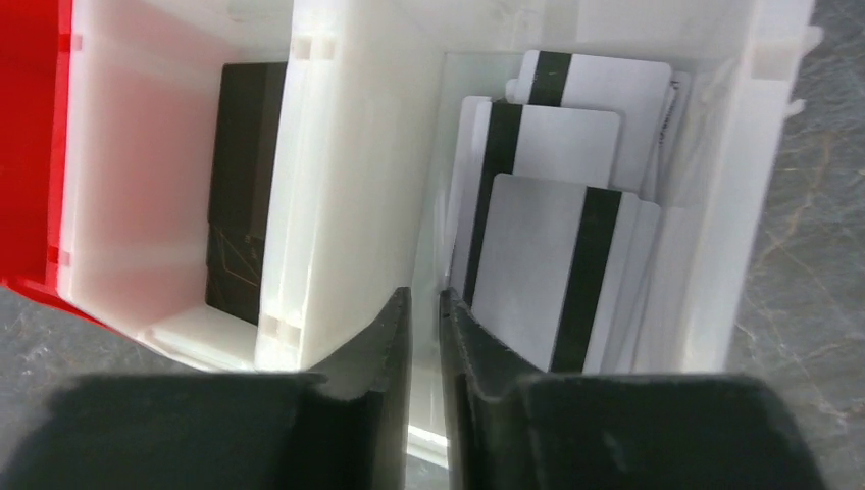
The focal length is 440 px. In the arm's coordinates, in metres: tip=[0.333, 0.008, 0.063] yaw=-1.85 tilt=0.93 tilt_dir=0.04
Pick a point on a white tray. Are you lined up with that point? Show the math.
White tray: at (347, 102)
Spot straight below the gripper: (466, 282)
Offset right in the image ≈ -0.017 m
Offset up in the image ≈ 0.062 m
Image right, in the arm's axes = (cos(yaw), sin(yaw)) = (cos(-1.85), sin(-1.85)) = (-0.276, -0.961)
Image up, in the arm's axes = (-sin(yaw), cos(yaw)) = (0.961, -0.276)
Move = offset right * image right + offset up * image up = -0.017 * (-0.276, -0.961) + 0.062 * (0.961, -0.276) = (0.064, -0.001) m
Target = tip + move = (0.333, 0.008) + (0.064, -0.001) = (0.397, 0.007) m
Length of the move = sqrt(0.064^2 + (-0.001)^2) = 0.064 m
Lined up (within 0.02 m)? 0.064 >= 0.02, so no
